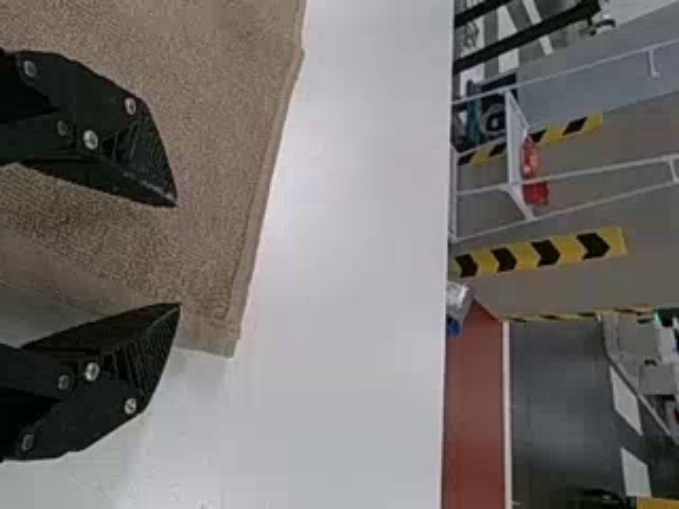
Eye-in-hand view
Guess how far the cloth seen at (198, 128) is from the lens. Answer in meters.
about 0.23 m
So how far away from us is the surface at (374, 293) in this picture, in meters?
about 0.36 m
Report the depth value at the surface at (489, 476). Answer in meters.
about 2.40 m
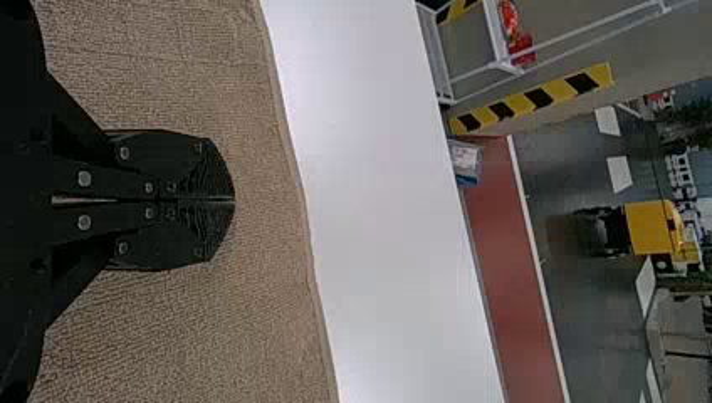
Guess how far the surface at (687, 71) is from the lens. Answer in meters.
about 1.71 m
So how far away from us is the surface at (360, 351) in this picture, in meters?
about 0.28 m
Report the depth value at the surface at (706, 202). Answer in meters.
about 10.81 m
